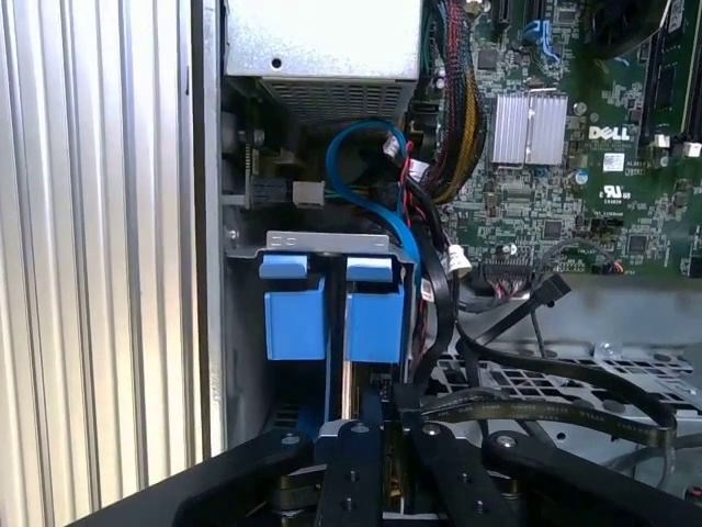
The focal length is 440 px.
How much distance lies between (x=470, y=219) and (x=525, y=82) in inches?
3.60

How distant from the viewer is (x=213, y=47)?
13.4 cm

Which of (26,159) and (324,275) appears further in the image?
(26,159)

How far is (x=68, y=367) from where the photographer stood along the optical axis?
1.074 feet

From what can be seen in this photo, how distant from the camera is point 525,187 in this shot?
0.283m

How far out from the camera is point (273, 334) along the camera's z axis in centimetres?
16.1

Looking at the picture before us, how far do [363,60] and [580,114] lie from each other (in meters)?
0.199

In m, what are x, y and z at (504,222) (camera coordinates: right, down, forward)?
(0.101, -0.030, 0.287)

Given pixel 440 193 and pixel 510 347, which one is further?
pixel 510 347

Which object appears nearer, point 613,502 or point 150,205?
point 613,502

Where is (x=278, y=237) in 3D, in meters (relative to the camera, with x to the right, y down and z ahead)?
(-0.027, -0.011, 0.157)

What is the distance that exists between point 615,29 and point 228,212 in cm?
21.9

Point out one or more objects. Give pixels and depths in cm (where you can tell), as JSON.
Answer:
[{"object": "blue cable", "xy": [333, 163]}, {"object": "disk", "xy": [373, 318], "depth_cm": 16.0}]

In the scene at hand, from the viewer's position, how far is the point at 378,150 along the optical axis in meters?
0.238

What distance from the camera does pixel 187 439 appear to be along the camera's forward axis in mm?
335

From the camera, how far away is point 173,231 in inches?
12.24

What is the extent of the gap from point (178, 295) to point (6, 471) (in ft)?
0.666

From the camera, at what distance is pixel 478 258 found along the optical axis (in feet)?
0.957
